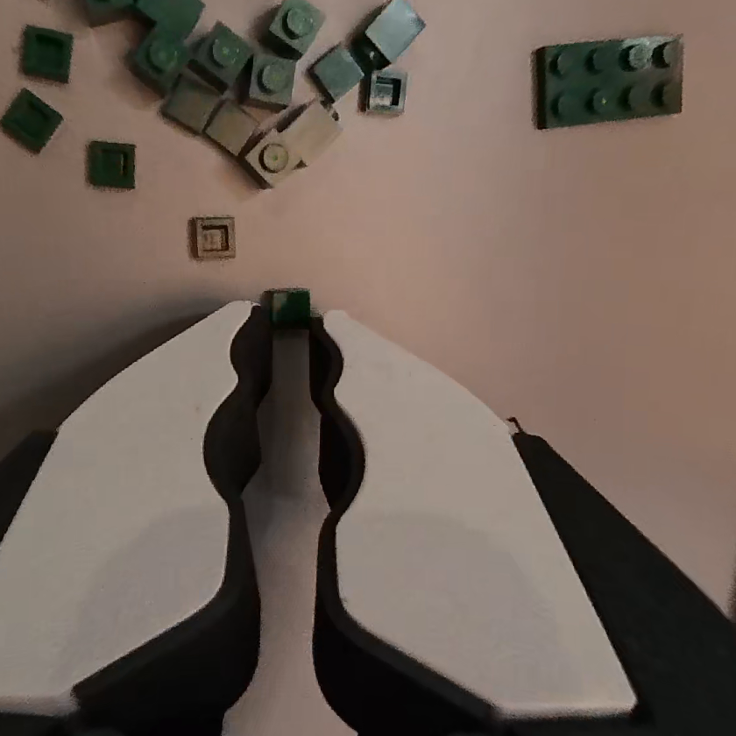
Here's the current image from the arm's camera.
**Can you see whether the surface at [331, 623] or the surface at [340, 105] is farther from the camera?**
The surface at [340, 105].

**Could you estimate how far the surface at [2, 319] is from the camera?**
0.127 meters.

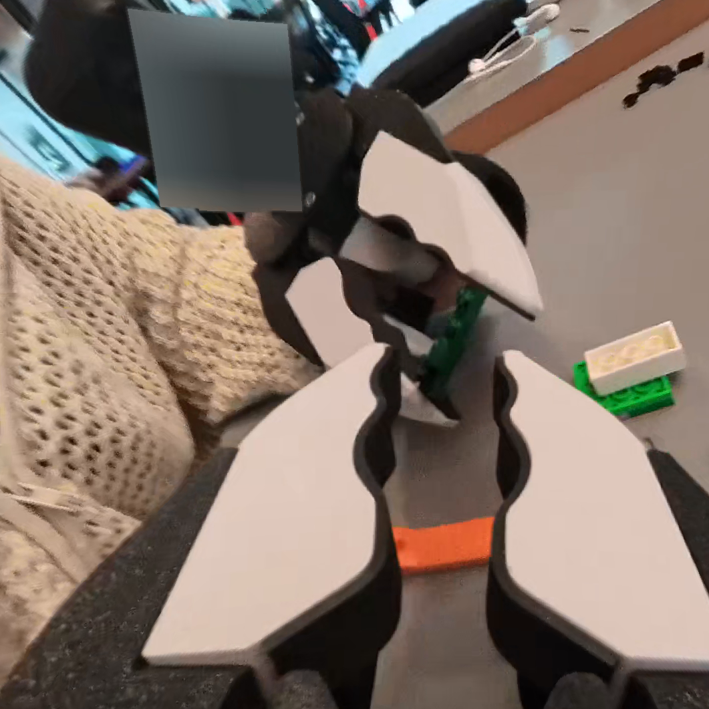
**Can you see whether the surface at [388, 668] or the surface at [510, 552] is farther from the camera?**
The surface at [388, 668].

**Could you estimate how far the surface at [154, 367] is from the camera?**
0.359 meters.

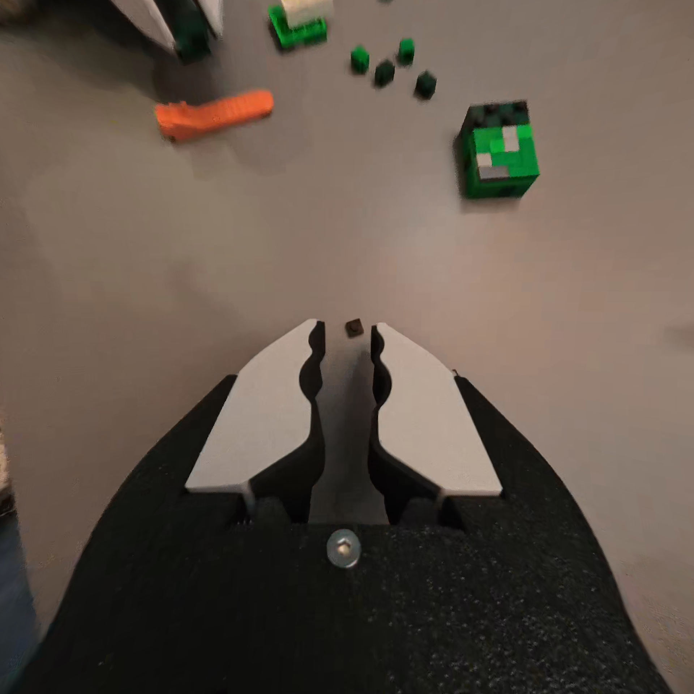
**Can you see whether the surface at [466, 387] or the surface at [57, 559] is farther from the camera?**
The surface at [57, 559].

**Could you estimate how far the surface at [329, 312] is from the camera?**
0.164 meters.

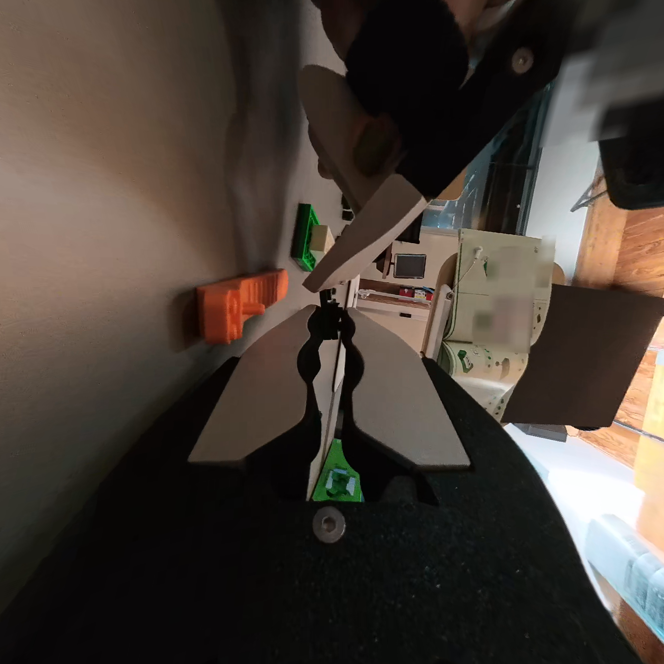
**Can you see whether the surface at [615, 270] or the surface at [471, 27] is farther from the camera?**
The surface at [615, 270].

**Could you estimate how far the surface at [314, 261] is from the camera?**
0.186 meters.

